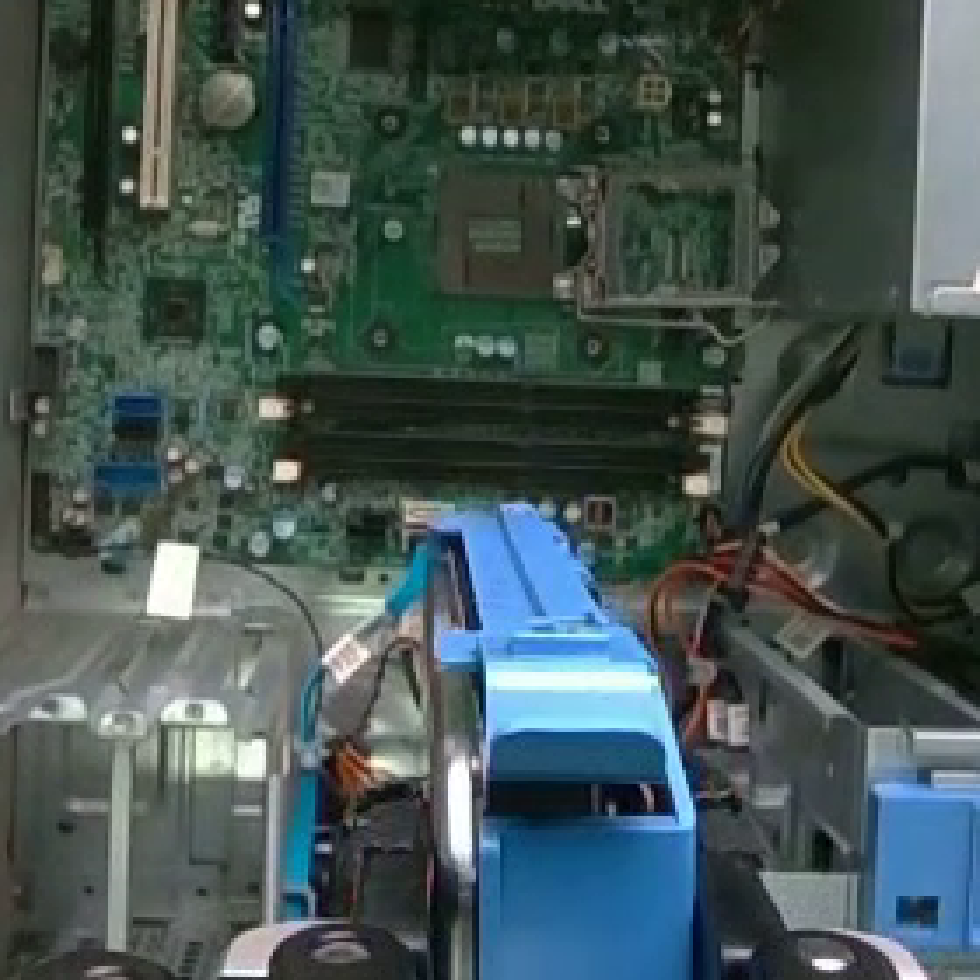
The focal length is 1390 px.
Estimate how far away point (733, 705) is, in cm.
45.3
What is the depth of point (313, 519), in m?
0.484
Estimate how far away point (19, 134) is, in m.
0.457
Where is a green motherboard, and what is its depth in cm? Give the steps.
Location: (397, 204)
Opposite edges: (38, 192), (762, 223)
Apparent size = √((762 − 38)² + (223 − 192)²) = 725 px
Physical size ≈ 24.8 cm
Depth = focal length × physical size / apparent size = 1390 × 24.8 / 725 = 47.5 cm
